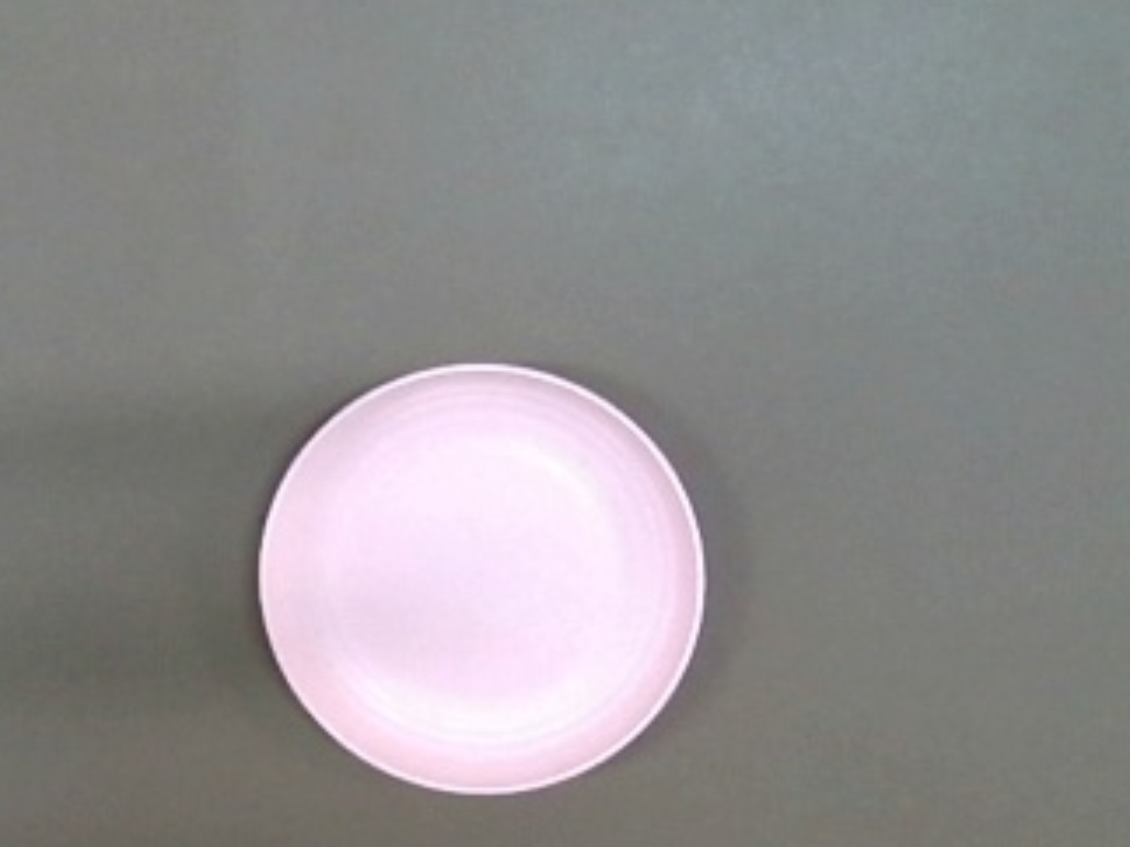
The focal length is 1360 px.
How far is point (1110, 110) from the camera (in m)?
0.558
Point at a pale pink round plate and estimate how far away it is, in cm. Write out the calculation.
Location: (477, 575)
Endpoints: (257, 579), (704, 579)
Span in pixels = 704 - 257 = 447 px
Actual span: about 19.7 cm
Depth = focal length * actual span / span in pixels = 1360 * 19.7 / 447 = 59.9 cm
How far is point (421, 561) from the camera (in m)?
0.610
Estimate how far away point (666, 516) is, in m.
0.587
